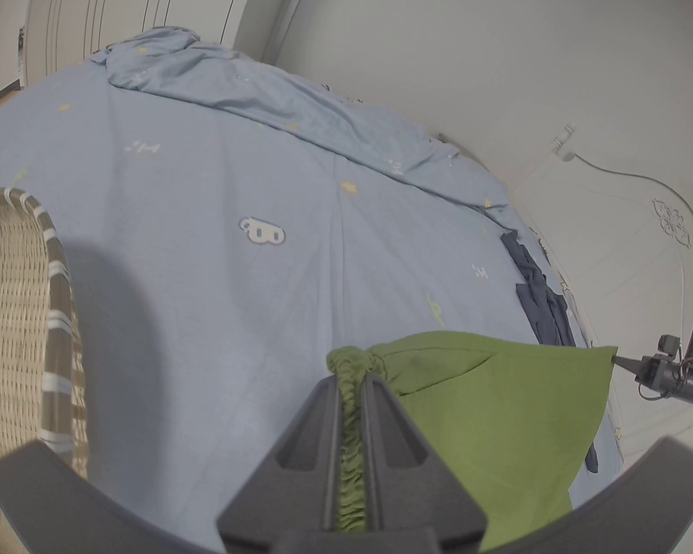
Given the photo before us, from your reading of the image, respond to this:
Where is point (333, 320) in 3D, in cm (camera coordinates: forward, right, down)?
(22.0, -1.3, 4.2)

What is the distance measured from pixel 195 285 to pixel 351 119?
470 millimetres

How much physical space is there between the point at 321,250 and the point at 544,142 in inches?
57.87

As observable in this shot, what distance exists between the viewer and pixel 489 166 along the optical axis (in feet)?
4.230

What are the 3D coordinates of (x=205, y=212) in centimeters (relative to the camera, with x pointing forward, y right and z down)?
(21.8, -15.3, -6.8)

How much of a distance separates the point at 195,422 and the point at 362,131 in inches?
21.92

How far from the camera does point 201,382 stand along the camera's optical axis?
141 millimetres

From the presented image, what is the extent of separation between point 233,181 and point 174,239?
0.379 ft

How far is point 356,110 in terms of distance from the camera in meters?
0.508

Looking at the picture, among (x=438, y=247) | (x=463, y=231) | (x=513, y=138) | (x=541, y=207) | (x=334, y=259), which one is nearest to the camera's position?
(x=334, y=259)

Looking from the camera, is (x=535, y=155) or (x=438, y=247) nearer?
(x=438, y=247)

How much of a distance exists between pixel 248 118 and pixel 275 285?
0.370 metres

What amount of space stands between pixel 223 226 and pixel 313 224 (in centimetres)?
10.9

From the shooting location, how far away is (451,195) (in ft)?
1.804

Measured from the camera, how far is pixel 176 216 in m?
0.198

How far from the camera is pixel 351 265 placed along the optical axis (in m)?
0.272

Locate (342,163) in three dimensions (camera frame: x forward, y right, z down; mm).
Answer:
(411, -9, -221)

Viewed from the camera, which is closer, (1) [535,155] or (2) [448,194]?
(2) [448,194]

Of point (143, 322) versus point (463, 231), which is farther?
point (463, 231)

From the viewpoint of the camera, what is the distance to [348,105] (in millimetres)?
523

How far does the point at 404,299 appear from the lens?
0.919 feet

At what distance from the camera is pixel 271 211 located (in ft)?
0.856

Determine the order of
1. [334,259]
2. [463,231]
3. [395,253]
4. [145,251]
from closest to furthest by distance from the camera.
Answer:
[145,251] → [334,259] → [395,253] → [463,231]
